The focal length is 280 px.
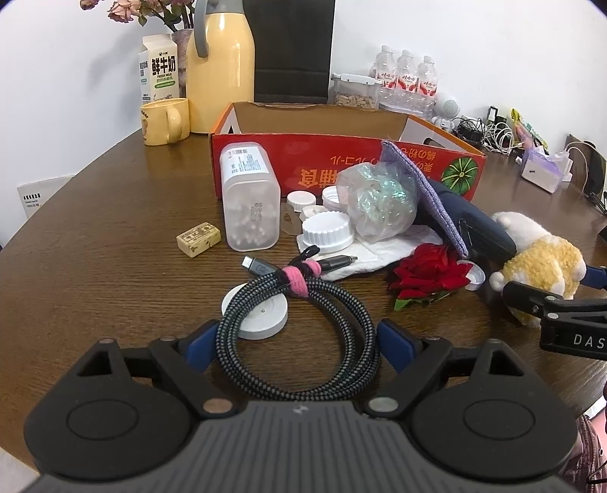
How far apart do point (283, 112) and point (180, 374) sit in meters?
0.459

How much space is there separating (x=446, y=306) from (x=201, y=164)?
1.157 ft

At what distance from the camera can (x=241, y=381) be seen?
0.396ft

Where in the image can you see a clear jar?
[248, 197]

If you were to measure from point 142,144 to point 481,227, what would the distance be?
56.5 cm

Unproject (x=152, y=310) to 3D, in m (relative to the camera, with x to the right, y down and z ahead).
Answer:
(-0.101, 0.038, 0.171)

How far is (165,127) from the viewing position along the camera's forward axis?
1.411ft

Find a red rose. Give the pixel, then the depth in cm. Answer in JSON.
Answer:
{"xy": [428, 273], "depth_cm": 17.4}

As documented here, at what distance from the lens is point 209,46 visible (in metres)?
0.388

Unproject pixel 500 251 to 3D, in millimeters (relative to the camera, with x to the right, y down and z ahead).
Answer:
(156, -2, 183)

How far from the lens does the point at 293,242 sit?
237 millimetres

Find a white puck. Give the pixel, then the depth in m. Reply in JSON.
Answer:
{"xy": [258, 311], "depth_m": 0.167}

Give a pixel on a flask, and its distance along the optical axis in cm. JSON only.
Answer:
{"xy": [220, 68], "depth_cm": 42.2}

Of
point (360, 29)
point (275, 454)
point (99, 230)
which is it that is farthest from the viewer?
point (360, 29)

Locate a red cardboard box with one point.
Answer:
[341, 166]

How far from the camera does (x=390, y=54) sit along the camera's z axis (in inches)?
23.46

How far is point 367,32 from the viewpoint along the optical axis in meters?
0.576

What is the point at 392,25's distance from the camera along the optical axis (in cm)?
55.7

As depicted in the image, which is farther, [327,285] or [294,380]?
[327,285]

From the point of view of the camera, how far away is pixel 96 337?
0.146 metres

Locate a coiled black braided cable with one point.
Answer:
[300,322]

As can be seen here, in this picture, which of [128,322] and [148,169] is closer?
[128,322]

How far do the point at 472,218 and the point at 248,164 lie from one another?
17.4cm
